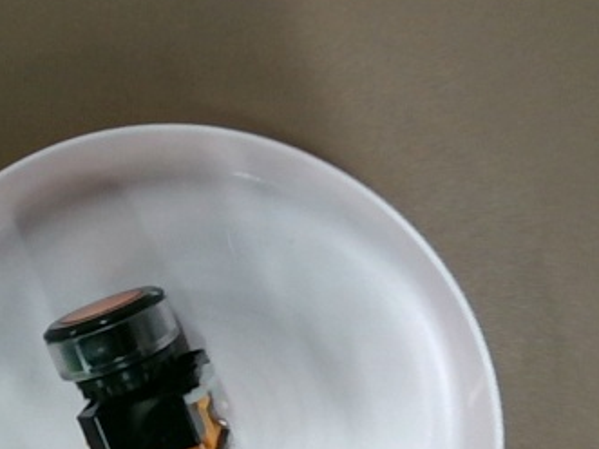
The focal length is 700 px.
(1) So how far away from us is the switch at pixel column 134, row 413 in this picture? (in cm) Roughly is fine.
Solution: approximately 18 cm
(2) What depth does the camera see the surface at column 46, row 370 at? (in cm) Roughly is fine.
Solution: approximately 21 cm
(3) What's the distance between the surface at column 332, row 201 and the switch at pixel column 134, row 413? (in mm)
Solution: approximately 78 mm
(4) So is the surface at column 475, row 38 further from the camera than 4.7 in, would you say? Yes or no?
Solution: yes
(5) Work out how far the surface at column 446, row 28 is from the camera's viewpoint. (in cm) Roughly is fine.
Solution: approximately 20 cm
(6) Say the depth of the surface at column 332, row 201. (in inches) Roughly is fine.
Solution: approximately 8 in
